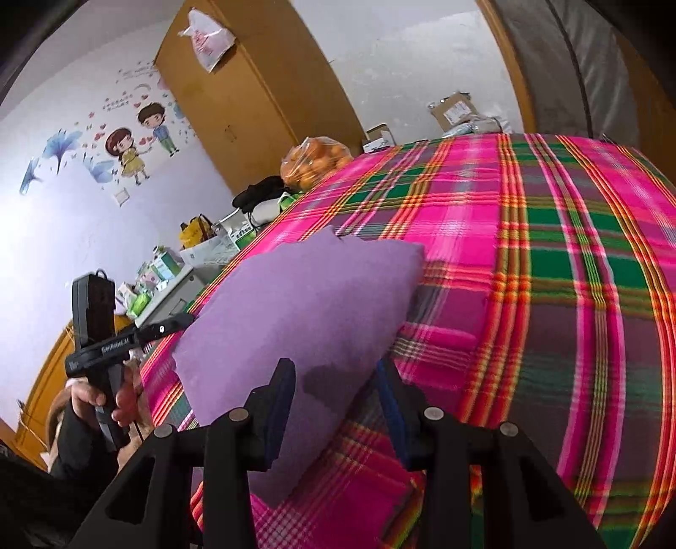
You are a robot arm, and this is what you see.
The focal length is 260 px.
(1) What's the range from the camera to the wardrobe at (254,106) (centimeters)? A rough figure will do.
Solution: 96 cm.
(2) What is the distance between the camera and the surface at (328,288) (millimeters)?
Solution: 170 mm.
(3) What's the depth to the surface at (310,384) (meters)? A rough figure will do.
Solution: 0.14 m.
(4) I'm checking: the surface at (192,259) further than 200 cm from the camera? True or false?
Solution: False.
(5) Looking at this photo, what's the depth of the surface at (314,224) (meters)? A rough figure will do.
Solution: 0.39 m.
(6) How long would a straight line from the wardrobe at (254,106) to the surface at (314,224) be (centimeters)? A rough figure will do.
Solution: 105 cm.
